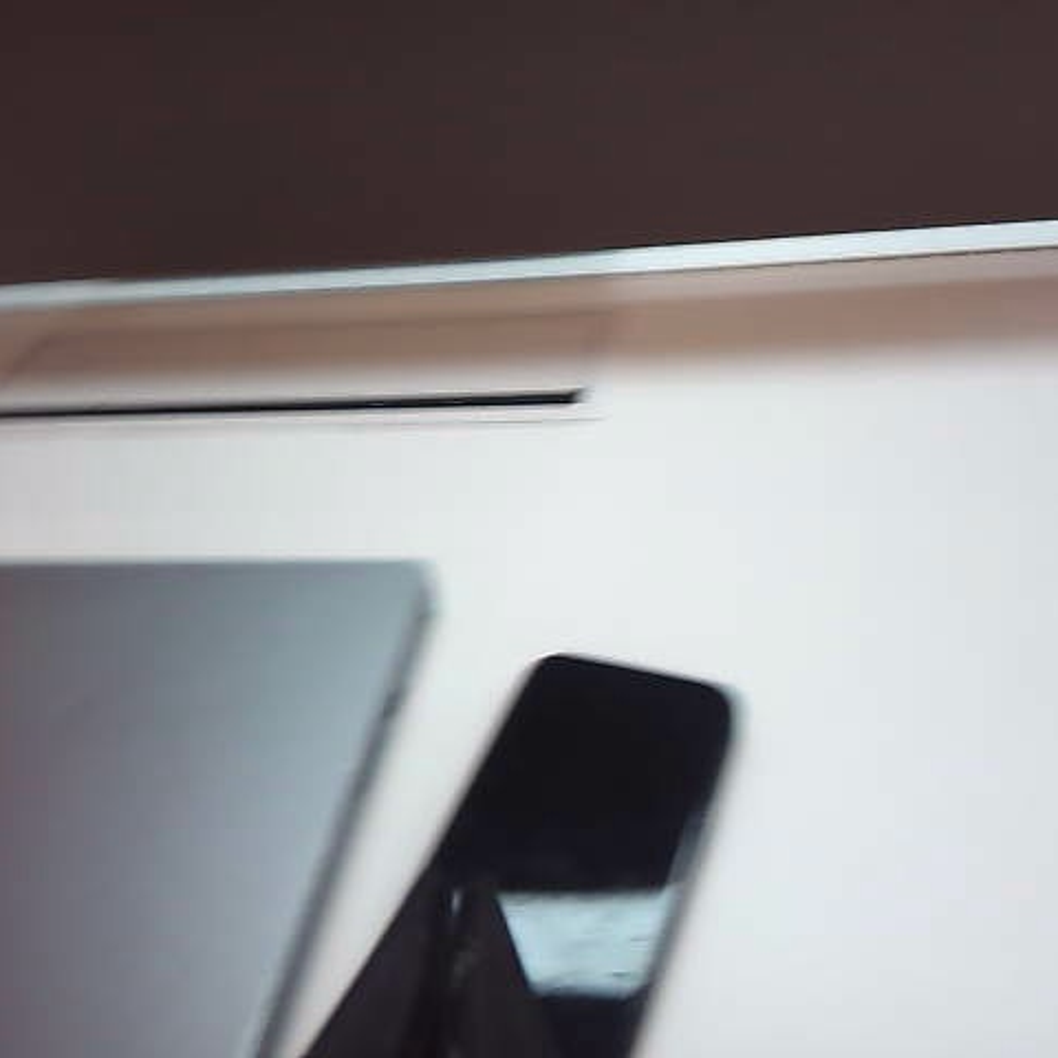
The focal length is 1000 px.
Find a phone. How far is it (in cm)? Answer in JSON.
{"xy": [525, 891], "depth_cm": 30.2}
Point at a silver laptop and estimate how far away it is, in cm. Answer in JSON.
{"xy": [104, 761], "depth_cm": 35.5}
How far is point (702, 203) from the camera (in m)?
0.568
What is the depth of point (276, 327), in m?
0.640
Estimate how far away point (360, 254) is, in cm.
62.9
